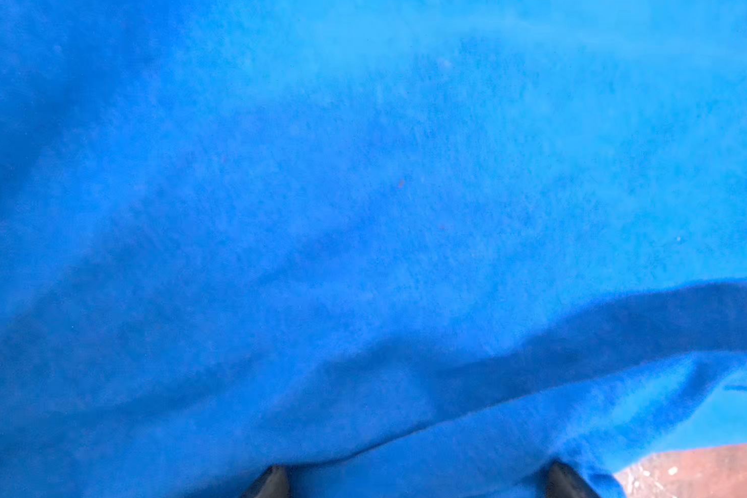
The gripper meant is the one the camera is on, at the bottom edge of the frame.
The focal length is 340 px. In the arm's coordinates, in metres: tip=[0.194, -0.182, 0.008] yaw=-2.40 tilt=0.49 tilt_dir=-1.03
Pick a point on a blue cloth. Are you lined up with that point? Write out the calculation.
Blue cloth: at (405, 243)
Spot straight below the gripper: (415, 488)
Error right in the picture ≈ -0.003 m
Error up in the picture ≈ 0.064 m
Picture right, in the arm's axes = (cos(yaw), sin(yaw)) = (cos(-2.40), sin(-2.40)) = (-0.737, -0.675)
Picture up, in the arm's axes = (-sin(yaw), cos(yaw)) = (0.675, -0.737)
Move = error right · picture right + error up · picture up = -0.003 · (-0.737, -0.675) + 0.064 · (0.675, -0.737) = (0.045, -0.045) m
Target = tip + move = (0.194, -0.182) + (0.045, -0.045) = (0.239, -0.227) m
Length of the move = √(0.045² + (-0.045)²) = 0.064 m
Lined up (within 0.02 m)? 0.064 ≥ 0.02, so no
